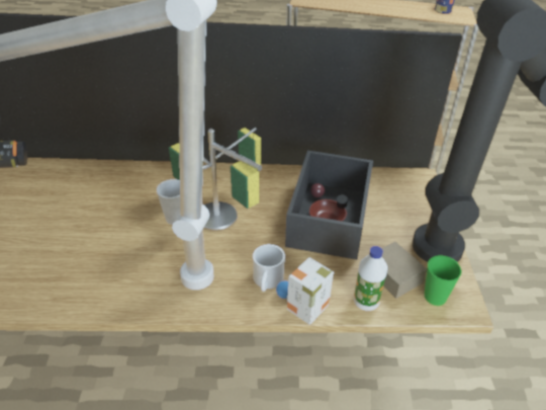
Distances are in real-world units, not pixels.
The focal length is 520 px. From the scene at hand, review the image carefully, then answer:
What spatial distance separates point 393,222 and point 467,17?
3.679 ft

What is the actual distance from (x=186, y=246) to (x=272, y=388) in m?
0.81

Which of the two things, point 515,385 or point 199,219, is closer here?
point 199,219

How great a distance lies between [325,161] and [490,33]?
664 mm

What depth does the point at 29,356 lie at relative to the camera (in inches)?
74.97

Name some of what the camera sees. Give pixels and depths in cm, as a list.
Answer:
- mug (270, 273): 127.3 cm
- sponge (245, 184): 122.6 cm
- cup (170, 202): 131.4 cm

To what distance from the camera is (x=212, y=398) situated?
1785 millimetres

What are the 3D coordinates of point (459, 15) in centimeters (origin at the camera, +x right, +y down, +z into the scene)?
(78.7, -79.8, 210.4)

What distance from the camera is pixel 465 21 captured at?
205.4 cm

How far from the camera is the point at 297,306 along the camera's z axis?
4.004 feet

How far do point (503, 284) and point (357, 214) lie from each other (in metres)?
1.03

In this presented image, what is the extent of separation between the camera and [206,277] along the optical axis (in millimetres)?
1291

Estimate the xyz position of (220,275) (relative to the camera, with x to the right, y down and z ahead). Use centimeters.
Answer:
(-13.2, 18.1, 133.9)

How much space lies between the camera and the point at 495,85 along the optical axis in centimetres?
104.8

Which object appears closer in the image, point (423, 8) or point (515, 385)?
point (515, 385)

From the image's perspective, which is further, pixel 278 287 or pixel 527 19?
pixel 278 287

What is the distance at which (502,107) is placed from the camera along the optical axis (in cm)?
108.8

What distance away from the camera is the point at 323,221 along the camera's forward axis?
52.12 inches
